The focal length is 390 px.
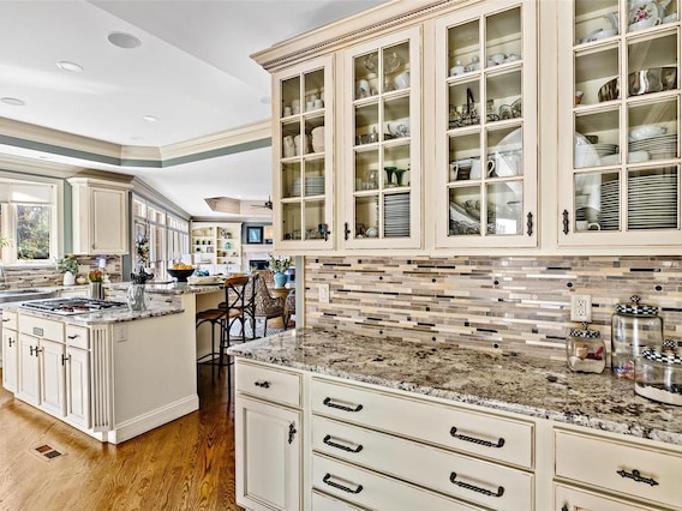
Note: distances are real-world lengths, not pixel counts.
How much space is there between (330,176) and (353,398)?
1040mm

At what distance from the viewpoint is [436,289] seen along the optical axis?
6.50 ft

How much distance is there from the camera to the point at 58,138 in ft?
14.8

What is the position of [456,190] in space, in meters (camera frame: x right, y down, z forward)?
(0.49, -0.28, 1.68)

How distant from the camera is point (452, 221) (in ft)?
5.53

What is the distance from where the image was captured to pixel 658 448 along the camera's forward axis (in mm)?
1101

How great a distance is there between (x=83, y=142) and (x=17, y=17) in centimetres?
286

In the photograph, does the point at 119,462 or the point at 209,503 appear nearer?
the point at 209,503

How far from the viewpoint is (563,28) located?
1.46 metres

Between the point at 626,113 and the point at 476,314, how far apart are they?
3.22 feet

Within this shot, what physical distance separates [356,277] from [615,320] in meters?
1.19

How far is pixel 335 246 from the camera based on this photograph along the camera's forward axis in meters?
1.93

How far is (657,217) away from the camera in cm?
135

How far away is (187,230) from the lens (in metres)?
12.1

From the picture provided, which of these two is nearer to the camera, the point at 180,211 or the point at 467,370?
the point at 467,370

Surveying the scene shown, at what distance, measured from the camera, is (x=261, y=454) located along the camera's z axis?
179 centimetres

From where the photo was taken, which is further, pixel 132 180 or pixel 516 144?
pixel 132 180

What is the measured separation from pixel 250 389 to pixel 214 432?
1458mm

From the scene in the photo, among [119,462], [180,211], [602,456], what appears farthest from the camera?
[180,211]

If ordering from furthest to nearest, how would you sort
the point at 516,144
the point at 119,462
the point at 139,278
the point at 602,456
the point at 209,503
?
the point at 139,278, the point at 119,462, the point at 209,503, the point at 516,144, the point at 602,456

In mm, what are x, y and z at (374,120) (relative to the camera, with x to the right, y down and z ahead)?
(160, -668, 1929)

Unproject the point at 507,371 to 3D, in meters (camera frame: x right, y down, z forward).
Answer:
(0.66, 0.46, 1.58)

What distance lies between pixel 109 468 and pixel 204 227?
10815 millimetres
